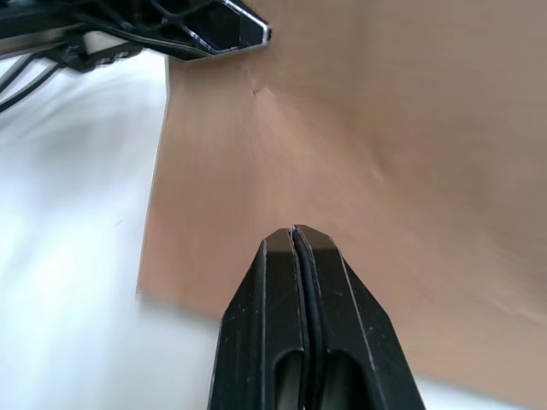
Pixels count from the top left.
What distance separates the spot at pixel (344, 284) from the camera?
A. 6.7 cm
B. 14.2 cm
Answer: A.
Does the spot at pixel (173, 43) appear deeper in the image than the spot at pixel (301, 271)?
A. Yes
B. No
Answer: A.
In this photo, does the spot at pixel (331, 271) lie less than 3.6 cm from the point the shot was taken from?
A. Yes
B. No
Answer: B.
What depth does the camera see the spot at pixel (266, 262) at?
A. 7.1 cm
B. 4.8 cm
Answer: A.
